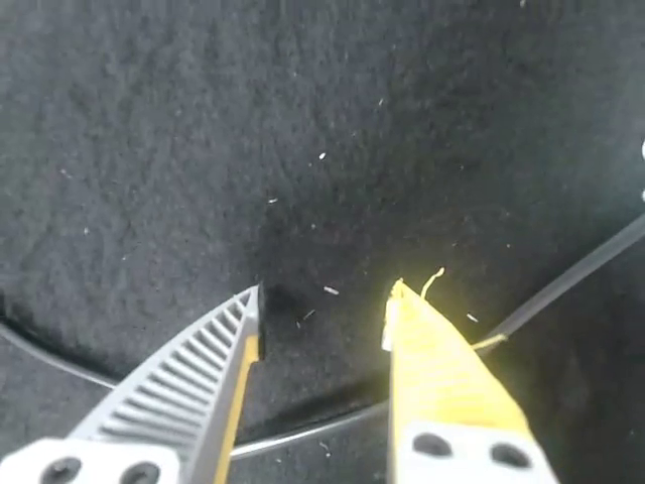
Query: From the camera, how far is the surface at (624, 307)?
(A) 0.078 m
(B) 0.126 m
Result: B
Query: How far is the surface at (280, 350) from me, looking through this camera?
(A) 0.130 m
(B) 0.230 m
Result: A
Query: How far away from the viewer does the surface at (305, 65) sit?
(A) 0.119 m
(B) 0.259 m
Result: A
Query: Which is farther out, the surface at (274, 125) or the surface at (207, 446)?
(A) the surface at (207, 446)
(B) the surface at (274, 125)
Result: B
